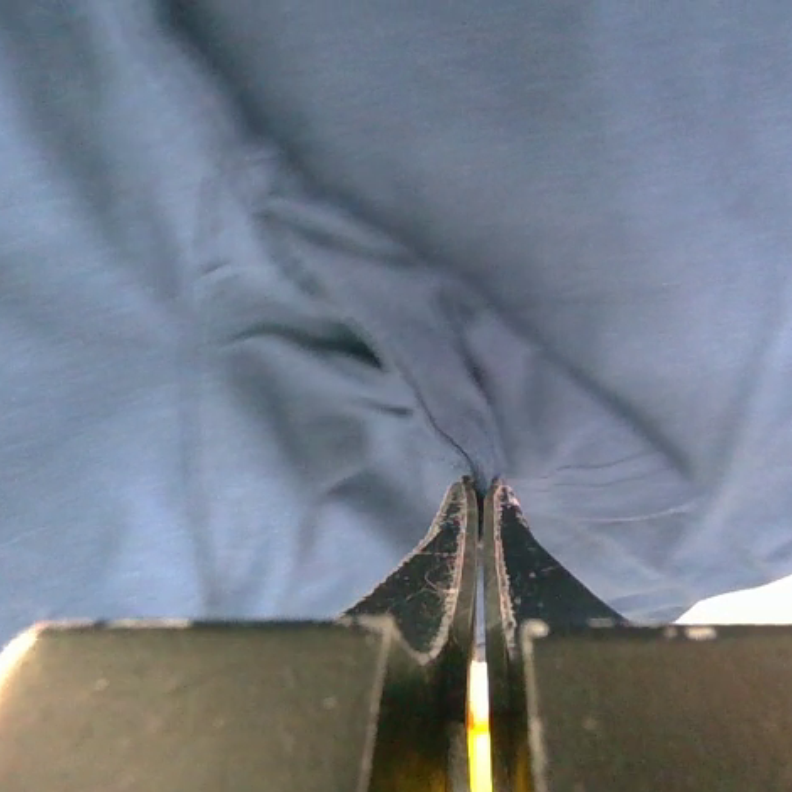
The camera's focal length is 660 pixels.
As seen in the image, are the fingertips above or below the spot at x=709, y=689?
Above

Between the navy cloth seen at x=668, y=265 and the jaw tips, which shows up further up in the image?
The navy cloth seen at x=668, y=265

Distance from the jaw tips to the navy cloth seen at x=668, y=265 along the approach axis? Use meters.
0.057 m

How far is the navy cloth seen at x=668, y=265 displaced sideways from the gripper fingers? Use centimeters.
Right: 4.8 cm

